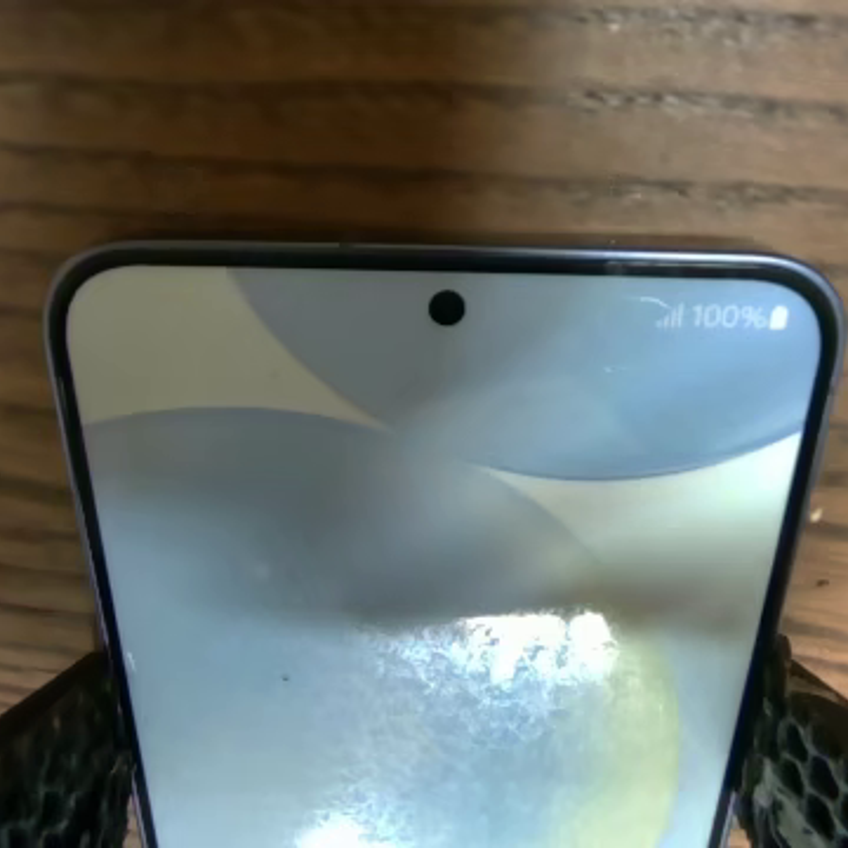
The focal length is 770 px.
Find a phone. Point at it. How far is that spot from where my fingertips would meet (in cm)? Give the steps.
Where the fingertips would meet: pixel (446, 696), depth: about 9.5 cm
Phone: pixel (441, 472), depth: about 7.7 cm
Forward = object depth - fingertip depth = 7.7 - 9.5 = -1.8 cm
Right of the fingertips: about 0.0 cm
Down from the fingertips: about -2.9 cm
Total distance = sqrt(forward^2 + right^2 + down^2) = sqrt((-1.8)^2 + 0.0^2 + (-2.9)^2) = 3.4 cm
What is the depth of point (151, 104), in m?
0.071
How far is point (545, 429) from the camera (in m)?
0.076
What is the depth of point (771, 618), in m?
0.086
